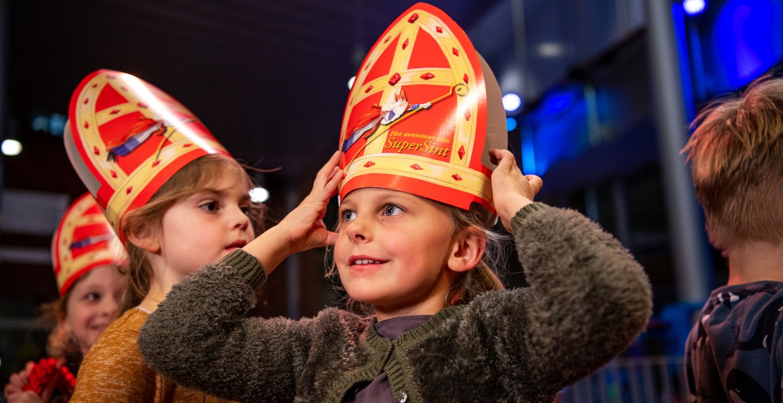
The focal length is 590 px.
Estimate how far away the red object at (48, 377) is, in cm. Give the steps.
Edge pixels: (23, 385), (75, 385)
Physical size ≈ 13.9 cm
Apparent size = 75 - 23 = 52 px
Depth = focal length × physical size / apparent size = 590 × 13.9 / 52 = 157.7 cm
